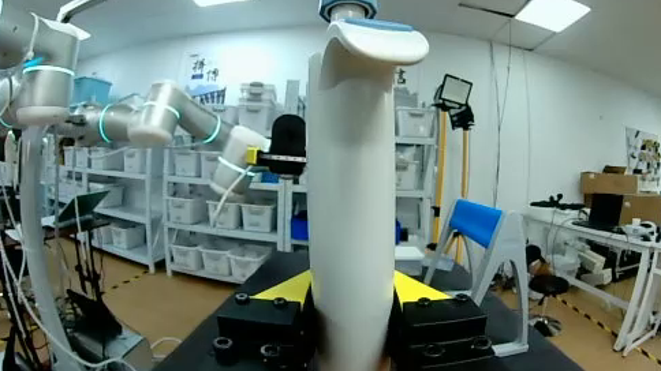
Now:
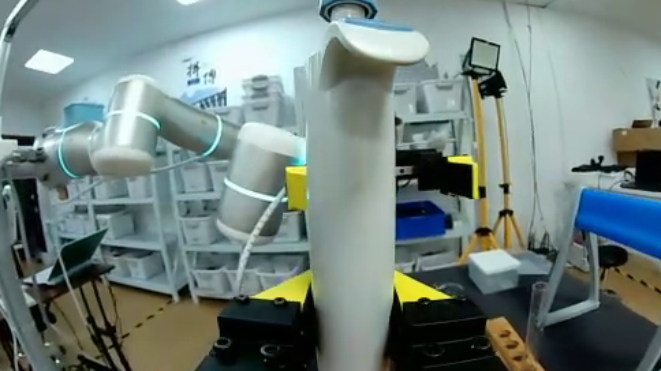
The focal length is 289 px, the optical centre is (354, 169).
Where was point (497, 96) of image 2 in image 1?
[465, 128]
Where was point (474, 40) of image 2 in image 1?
[447, 76]
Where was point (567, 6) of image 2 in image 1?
[552, 51]
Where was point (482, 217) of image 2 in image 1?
[434, 234]
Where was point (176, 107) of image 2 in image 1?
[191, 105]
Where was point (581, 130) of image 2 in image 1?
[548, 168]
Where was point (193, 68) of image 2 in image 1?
[198, 64]
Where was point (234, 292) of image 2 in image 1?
[205, 270]
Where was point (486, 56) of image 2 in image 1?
[457, 92]
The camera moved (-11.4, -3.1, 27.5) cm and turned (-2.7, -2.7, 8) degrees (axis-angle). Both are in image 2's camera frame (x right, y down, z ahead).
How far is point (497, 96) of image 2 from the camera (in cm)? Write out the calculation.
Match in image 1: (465, 128)
Lens distortion: too large to triangulate
Depth ≈ 196.5 cm
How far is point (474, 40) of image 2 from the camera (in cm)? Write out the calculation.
Match in image 1: (447, 76)
Lens distortion: too large to triangulate
Depth ≈ 159.5 cm
